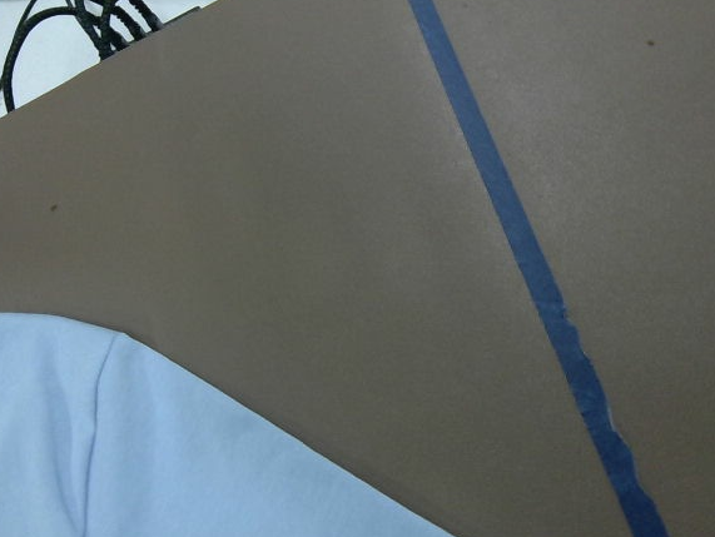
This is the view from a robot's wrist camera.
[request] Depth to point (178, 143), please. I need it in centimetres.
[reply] 29.5 centimetres
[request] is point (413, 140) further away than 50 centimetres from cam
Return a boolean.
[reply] false
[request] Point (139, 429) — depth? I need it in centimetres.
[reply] 25.4 centimetres
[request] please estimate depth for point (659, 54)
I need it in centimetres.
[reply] 22.7 centimetres
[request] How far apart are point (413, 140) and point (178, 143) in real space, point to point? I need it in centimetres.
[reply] 12.4 centimetres
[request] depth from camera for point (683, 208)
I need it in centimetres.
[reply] 20.7 centimetres
